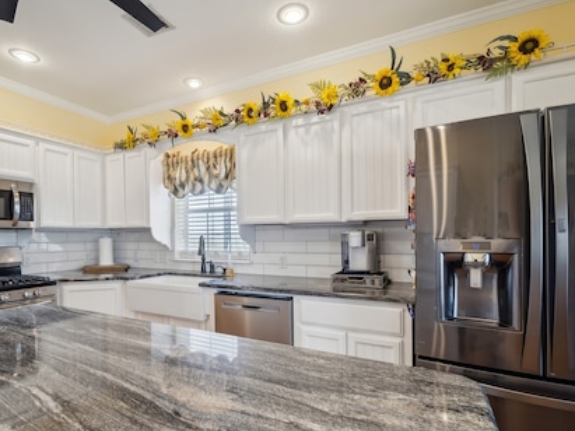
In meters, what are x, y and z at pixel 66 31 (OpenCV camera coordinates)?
(-1.60, -1.31, 2.41)

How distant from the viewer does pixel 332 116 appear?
2.63 metres

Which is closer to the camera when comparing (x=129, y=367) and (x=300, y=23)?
(x=129, y=367)

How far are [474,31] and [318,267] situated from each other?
2014mm

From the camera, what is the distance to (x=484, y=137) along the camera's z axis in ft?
5.65

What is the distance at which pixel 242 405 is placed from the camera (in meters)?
0.70

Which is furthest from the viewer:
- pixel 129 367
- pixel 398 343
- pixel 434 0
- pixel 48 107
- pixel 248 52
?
pixel 48 107

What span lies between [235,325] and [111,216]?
2046mm

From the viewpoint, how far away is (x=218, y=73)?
3173 mm

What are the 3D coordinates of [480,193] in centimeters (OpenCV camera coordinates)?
(88, -9, 171)

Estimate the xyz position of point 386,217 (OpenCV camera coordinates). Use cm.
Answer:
(66, 3, 244)

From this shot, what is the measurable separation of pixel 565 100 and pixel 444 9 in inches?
38.9

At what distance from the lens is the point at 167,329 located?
4.09 feet

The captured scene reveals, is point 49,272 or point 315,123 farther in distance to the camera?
point 49,272

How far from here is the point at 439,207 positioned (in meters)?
1.80

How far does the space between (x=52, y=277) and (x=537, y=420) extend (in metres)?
3.43

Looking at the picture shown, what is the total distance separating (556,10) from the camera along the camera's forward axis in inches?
95.6

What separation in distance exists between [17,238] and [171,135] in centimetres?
175

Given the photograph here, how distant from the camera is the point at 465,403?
2.46 ft

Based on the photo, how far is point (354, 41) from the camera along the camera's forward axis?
2.82 meters

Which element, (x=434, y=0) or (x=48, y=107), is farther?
(x=48, y=107)

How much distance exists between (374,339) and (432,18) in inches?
87.8

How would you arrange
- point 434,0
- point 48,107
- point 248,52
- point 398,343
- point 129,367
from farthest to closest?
1. point 48,107
2. point 248,52
3. point 434,0
4. point 398,343
5. point 129,367
